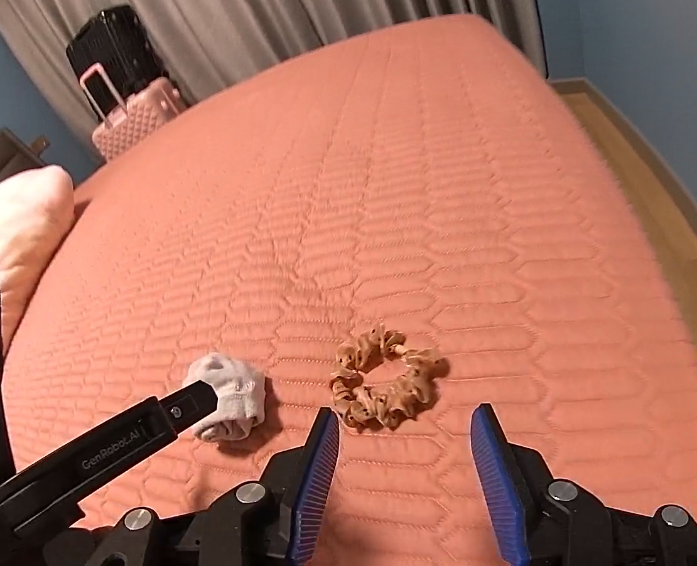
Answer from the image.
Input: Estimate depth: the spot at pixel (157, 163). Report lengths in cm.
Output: Close to 88.7cm.
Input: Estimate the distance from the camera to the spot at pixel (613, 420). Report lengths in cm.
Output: Looks like 17.2cm.
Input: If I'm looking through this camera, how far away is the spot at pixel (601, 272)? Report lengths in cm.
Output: Its depth is about 23.6cm.
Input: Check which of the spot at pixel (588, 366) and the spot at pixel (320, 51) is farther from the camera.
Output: Farther: the spot at pixel (320, 51)
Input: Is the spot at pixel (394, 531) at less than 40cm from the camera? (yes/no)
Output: Yes
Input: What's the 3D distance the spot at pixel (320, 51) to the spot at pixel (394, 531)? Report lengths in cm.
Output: Approximately 119.2cm.
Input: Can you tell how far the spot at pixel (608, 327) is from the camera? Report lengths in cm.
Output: 20.8cm, roughly.
